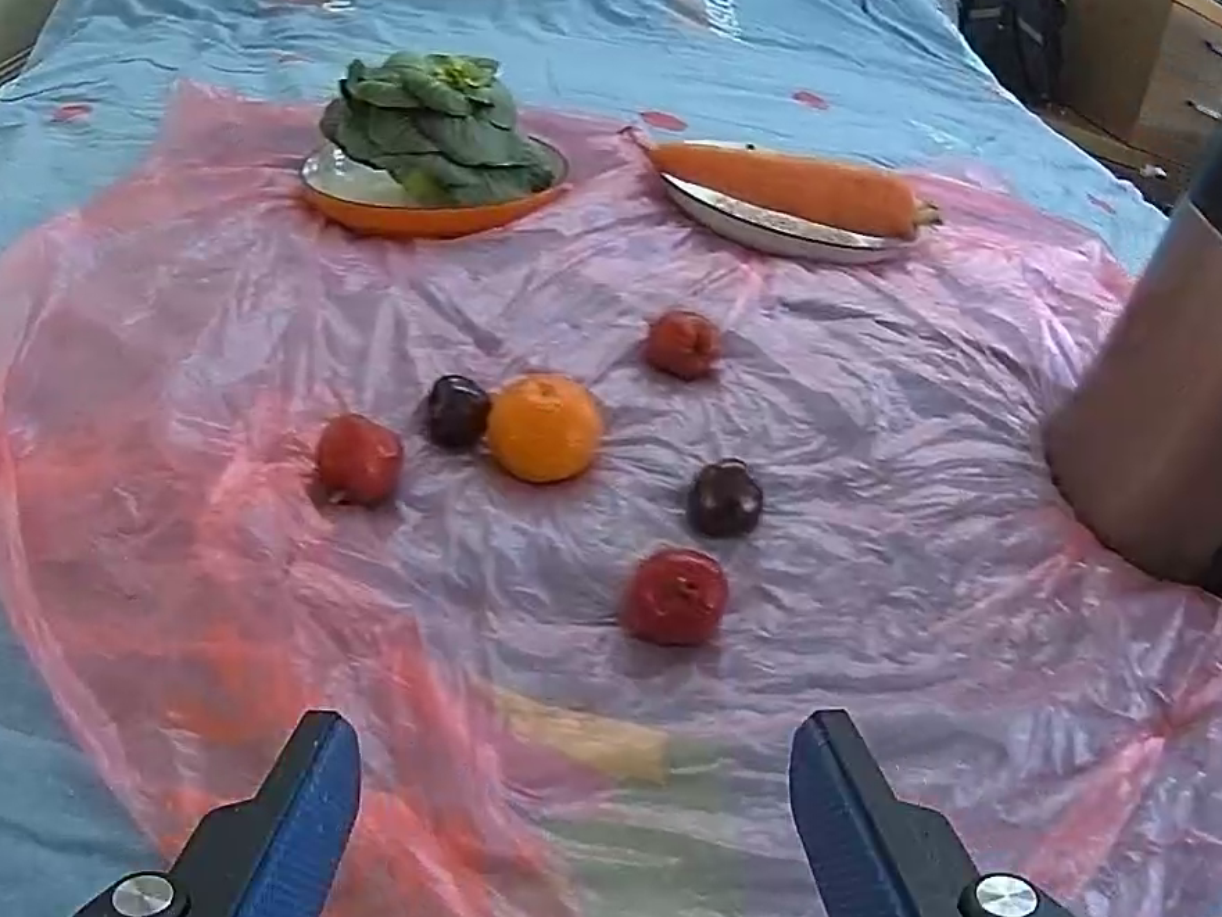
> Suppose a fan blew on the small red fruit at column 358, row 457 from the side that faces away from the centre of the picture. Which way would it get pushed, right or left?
right
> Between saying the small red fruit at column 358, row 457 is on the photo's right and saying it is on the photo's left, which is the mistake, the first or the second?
the first
